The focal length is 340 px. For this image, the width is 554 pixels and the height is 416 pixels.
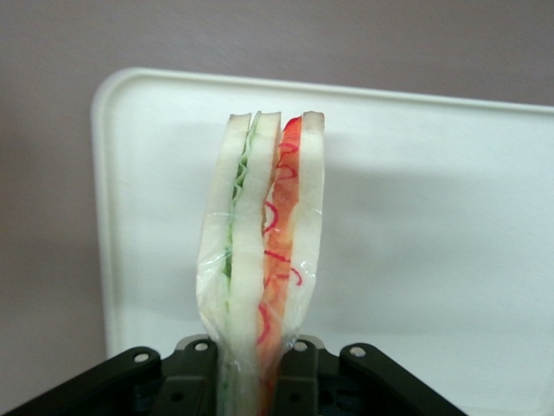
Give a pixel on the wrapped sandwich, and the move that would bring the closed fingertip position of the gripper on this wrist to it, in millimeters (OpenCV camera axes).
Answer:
[261,261], offset (6, -35, -41)

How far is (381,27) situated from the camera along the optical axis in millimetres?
211

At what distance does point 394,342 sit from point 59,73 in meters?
0.316

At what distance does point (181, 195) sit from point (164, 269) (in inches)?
2.41

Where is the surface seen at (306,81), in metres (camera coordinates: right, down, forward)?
(0.018, -0.086, 0.220)

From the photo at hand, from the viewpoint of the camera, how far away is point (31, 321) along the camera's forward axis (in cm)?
27.9

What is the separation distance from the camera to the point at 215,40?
0.707 ft

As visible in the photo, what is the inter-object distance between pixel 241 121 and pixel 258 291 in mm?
84

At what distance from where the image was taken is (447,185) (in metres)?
0.235

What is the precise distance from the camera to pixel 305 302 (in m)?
0.119

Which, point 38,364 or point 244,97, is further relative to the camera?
point 38,364

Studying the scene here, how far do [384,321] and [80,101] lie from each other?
0.276m

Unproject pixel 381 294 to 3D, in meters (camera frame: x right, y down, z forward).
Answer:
(0.079, 0.063, 0.259)

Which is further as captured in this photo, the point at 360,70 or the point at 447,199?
the point at 447,199

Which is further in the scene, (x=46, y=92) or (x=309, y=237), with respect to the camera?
(x=46, y=92)

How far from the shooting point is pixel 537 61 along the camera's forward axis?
0.213 metres

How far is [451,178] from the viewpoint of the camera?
23.4 centimetres

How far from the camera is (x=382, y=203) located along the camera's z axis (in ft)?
0.786
